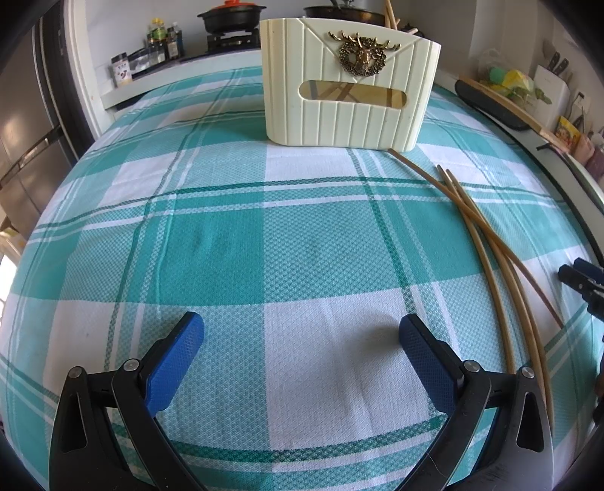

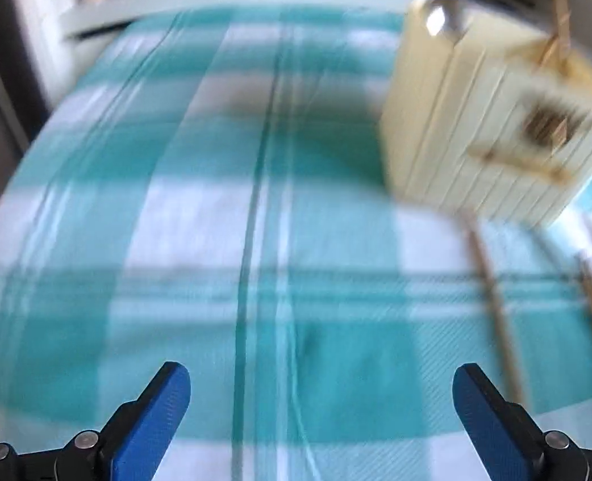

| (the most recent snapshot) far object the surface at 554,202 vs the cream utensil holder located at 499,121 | The surface at 554,202 |
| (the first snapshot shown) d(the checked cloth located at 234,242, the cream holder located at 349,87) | 15.6 cm |
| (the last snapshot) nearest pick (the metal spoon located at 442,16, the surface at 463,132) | The surface at 463,132 |
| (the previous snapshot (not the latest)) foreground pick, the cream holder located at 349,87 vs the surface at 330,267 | The surface at 330,267 |
